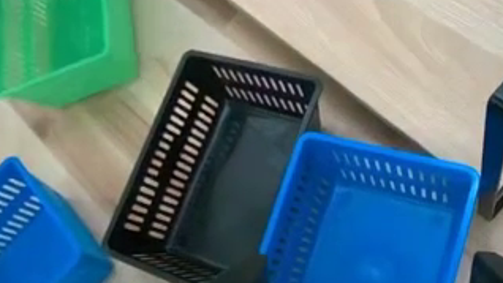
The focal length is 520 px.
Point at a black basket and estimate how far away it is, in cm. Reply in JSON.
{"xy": [239, 111], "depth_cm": 41.4}
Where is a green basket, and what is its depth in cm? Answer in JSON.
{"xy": [62, 32], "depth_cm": 49.1}
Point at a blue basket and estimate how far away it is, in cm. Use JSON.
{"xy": [7, 269], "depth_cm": 42.5}
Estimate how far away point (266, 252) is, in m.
0.31
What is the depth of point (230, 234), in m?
0.38
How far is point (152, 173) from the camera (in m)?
0.37
